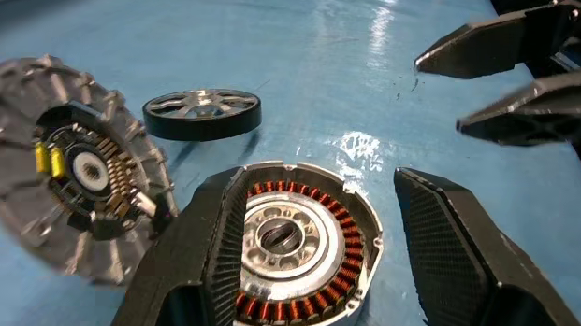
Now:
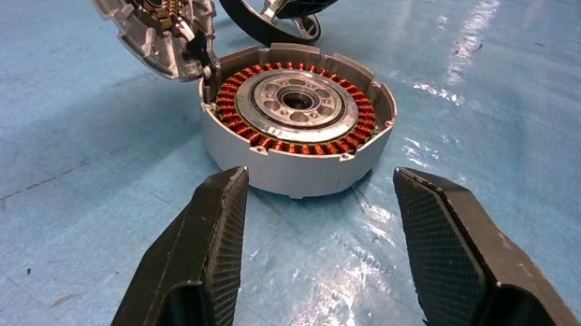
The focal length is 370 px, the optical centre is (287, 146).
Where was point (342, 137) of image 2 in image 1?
[338, 272]
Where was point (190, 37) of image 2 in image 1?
[152, 210]
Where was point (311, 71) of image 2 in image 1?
[280, 189]
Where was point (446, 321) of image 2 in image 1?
on the gripper
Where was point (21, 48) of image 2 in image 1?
out of view
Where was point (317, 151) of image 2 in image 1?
[321, 303]
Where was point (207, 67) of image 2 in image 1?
hidden
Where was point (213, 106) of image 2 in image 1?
hidden
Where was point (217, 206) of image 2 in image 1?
on the gripper
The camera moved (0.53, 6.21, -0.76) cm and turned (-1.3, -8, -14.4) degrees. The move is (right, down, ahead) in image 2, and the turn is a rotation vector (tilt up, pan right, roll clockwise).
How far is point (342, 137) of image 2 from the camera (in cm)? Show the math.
Same point in image 1: (338, 272)
Lens distortion: small
Without the rotation = (338, 272) rotated by (1.3, 8, 14.4) degrees = (358, 281)
Disparity in y = 281 - 137 = 144 px
Pixels from centre = 281 - 146 = 135 px
Depth = (focal length × move down - pixels from centre × move ahead) / disparity = (370 × 6.21 - 135 × (-0.76)) / 144 = (2297.7 - (-102.6)) / 144 = 2400.3 / 144 = 16.7 cm
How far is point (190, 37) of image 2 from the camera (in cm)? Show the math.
Same point in image 1: (152, 210)
Lens distortion: small
Without the rotation = (152, 210) rotated by (1.3, 8, 14.4) degrees = (198, 171)
Disparity in y = 171 - 37 = 134 px
Pixels from centre = 171 - 146 = 25 px
Depth = (focal length × move down - pixels from centre × move ahead) / disparity = (370 × 6.21 - 25 × (-0.76)) / 134 = (2297.7 - (-19)) / 134 = 2316.7 / 134 = 17.3 cm
